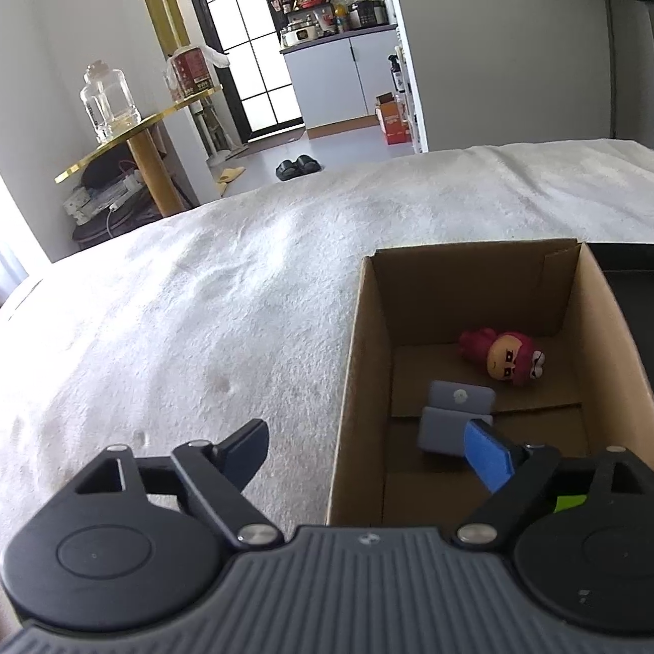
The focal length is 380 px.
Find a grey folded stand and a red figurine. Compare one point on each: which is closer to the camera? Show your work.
Grey folded stand: pixel (455, 417), depth ≈ 19.6 cm
Red figurine: pixel (505, 356), depth ≈ 22.3 cm
Compare the depths: 19.6 < 22.3
Answer: grey folded stand
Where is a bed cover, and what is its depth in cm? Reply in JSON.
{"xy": [195, 313], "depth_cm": 40.6}
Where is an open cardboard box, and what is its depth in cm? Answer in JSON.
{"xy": [358, 352], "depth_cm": 18.4}
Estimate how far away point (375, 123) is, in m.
2.253
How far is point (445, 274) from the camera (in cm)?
23.5
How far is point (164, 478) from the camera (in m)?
0.083
